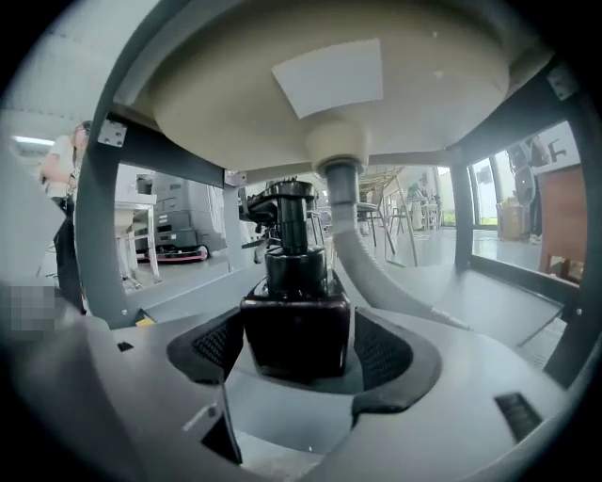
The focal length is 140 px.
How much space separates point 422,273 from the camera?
11.35 inches

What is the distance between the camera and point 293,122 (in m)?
0.131

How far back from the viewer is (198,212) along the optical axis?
117.3cm

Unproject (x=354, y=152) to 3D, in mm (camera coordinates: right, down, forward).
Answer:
(59, -94, 134)

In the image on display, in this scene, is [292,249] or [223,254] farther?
[223,254]

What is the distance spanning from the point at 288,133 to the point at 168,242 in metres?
1.419

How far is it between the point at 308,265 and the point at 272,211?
0.992 m

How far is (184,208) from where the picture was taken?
3.374ft

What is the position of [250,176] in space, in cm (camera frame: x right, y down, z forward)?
(-14.4, -18.3, 38.4)

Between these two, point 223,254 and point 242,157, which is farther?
point 223,254

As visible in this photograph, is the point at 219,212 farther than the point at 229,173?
Yes

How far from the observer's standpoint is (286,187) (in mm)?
97

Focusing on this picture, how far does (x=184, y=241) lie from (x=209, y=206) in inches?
18.72

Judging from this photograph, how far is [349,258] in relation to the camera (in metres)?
0.152

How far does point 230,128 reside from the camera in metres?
0.132

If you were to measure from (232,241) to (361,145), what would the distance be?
0.399 metres

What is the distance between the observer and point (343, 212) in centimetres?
15.6
